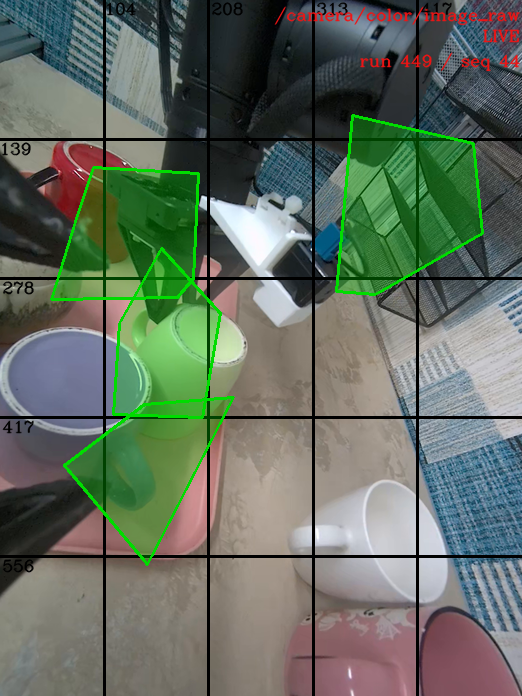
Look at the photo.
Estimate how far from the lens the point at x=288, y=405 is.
383 mm
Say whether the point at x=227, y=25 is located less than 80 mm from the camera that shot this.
No
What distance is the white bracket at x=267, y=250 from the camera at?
193 mm
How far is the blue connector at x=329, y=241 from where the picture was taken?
178 mm
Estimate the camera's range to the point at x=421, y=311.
599 mm
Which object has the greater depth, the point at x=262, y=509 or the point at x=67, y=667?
The point at x=262, y=509
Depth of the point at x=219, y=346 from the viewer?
227 mm
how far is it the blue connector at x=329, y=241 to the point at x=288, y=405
244 mm
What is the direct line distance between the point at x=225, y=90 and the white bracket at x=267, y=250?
87 mm
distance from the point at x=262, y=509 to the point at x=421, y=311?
486 mm
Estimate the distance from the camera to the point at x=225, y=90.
183 mm
